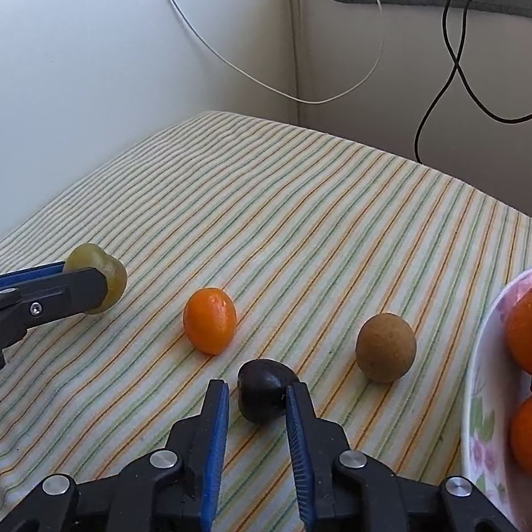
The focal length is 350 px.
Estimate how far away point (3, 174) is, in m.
0.22
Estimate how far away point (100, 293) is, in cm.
14.4
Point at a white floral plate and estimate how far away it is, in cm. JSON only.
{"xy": [496, 387], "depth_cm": 9.7}
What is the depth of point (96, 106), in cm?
25.2
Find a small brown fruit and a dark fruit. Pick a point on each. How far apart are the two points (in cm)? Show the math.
Small brown fruit: at (386, 343), depth: about 12.2 cm
Dark fruit: at (265, 379), depth: about 11.6 cm
Gap in the image plane: about 4.6 cm
Depth gap = 12.2 - 11.6 = 0.6 cm
Distance = sqrt(gap in the image plane^2 + depth gap^2) = sqrt(4.6^2 + 0.6^2) = 4.6 cm
